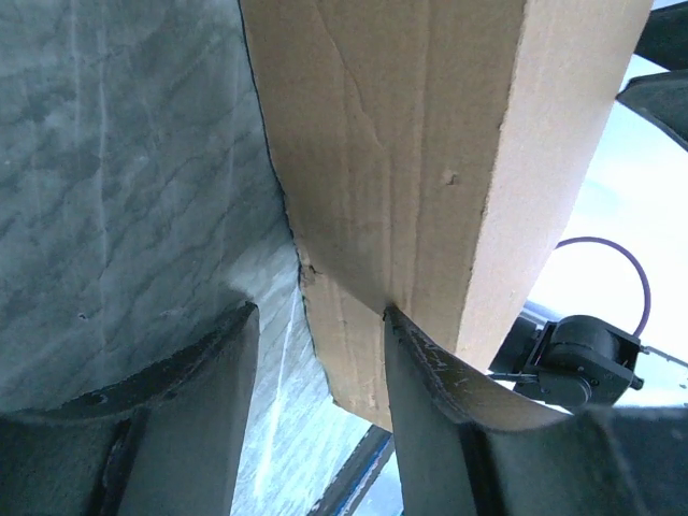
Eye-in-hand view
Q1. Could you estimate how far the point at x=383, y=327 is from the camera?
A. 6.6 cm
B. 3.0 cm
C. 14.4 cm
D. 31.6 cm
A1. C

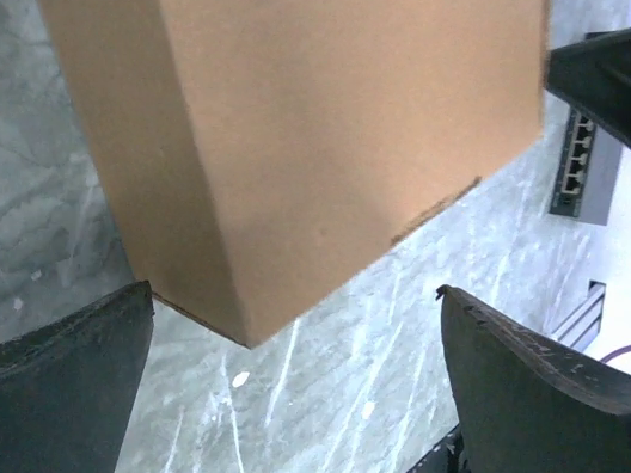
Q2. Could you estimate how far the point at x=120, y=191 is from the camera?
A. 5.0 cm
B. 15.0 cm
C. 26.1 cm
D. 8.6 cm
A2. B

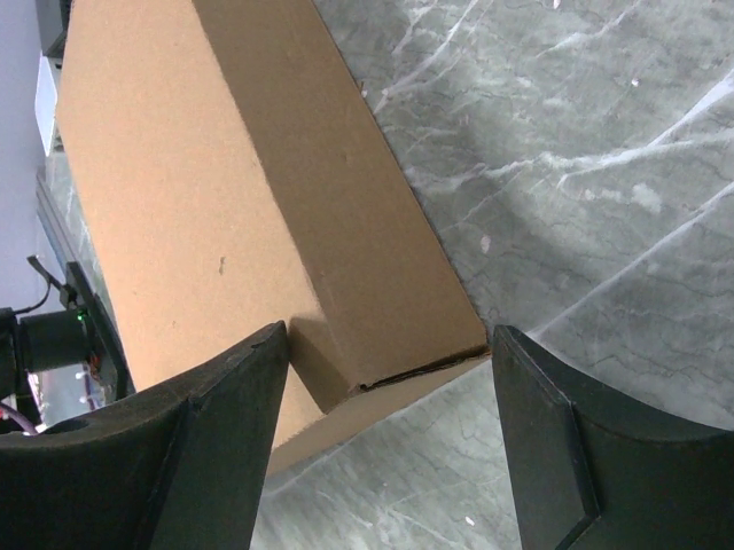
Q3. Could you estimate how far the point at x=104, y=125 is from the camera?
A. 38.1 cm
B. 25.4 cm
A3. B

